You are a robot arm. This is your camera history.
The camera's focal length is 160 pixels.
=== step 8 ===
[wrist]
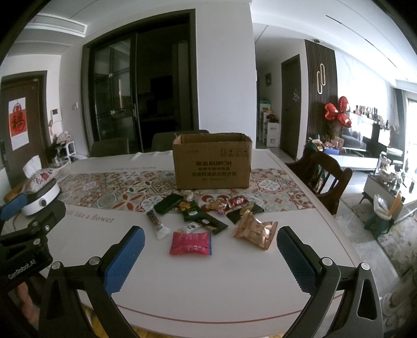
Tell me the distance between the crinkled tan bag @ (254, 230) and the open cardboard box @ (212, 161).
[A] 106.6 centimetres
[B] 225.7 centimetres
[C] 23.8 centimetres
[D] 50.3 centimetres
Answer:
[C]
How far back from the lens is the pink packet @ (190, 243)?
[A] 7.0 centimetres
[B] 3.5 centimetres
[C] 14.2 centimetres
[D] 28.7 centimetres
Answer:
[D]
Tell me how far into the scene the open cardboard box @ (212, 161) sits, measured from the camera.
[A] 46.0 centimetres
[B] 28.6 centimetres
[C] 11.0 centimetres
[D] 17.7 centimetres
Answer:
[A]
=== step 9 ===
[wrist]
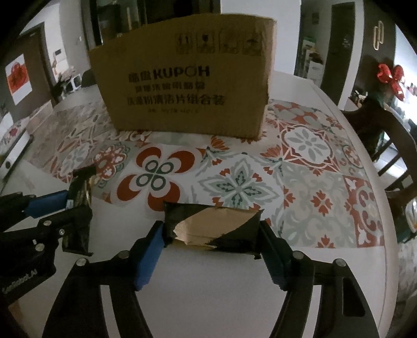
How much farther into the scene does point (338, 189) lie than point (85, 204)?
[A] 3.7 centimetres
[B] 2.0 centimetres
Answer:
[A]
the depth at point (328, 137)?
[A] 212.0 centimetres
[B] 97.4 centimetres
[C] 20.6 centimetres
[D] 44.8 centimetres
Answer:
[C]
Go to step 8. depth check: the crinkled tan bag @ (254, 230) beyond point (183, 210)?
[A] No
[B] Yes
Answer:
[A]
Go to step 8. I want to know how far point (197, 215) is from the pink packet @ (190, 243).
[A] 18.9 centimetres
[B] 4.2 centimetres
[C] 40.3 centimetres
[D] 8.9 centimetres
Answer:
[D]
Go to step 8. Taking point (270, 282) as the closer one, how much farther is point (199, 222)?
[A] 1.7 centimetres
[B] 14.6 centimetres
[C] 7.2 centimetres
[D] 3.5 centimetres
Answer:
[B]
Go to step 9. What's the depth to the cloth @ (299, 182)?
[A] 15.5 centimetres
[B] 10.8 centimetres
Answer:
[A]
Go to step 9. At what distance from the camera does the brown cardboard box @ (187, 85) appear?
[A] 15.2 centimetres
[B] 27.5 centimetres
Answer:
[A]
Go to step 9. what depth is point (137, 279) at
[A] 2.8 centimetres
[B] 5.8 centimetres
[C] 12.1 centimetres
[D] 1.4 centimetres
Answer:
[B]
